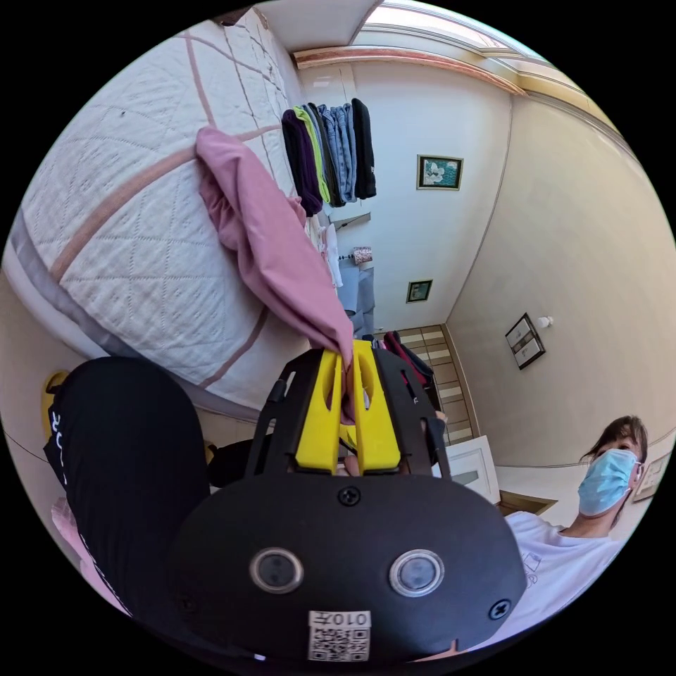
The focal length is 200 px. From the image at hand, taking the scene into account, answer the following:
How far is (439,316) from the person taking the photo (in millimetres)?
3858

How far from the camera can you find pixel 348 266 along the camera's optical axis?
2509 mm

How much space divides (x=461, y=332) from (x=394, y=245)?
2.210 m

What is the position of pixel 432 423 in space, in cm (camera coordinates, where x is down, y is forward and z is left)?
(3.2, 7.2, -3.7)

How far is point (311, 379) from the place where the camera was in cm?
9.3

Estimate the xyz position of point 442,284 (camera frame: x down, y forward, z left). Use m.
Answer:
(-1.055, 3.098, -1.789)

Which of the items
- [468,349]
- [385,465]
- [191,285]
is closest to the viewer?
[385,465]

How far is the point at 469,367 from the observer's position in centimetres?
325.9

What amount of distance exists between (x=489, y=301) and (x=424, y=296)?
3.835 ft

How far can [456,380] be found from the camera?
355.9cm

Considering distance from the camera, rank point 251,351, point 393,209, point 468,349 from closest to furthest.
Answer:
point 251,351
point 393,209
point 468,349

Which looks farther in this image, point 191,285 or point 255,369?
point 255,369

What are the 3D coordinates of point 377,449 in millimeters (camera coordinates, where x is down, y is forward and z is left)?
(37, 65, -13)

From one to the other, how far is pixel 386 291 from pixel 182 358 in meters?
3.310

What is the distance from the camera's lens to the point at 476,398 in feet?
9.981

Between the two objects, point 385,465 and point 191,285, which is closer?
point 385,465

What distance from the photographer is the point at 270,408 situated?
0.079 m

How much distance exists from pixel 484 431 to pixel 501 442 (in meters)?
0.477

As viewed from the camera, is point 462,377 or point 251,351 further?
point 462,377

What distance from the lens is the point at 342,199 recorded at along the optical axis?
56.3 cm

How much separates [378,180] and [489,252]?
190.9 cm

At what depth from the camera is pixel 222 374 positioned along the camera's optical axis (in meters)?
0.199

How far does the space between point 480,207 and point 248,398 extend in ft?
10.411
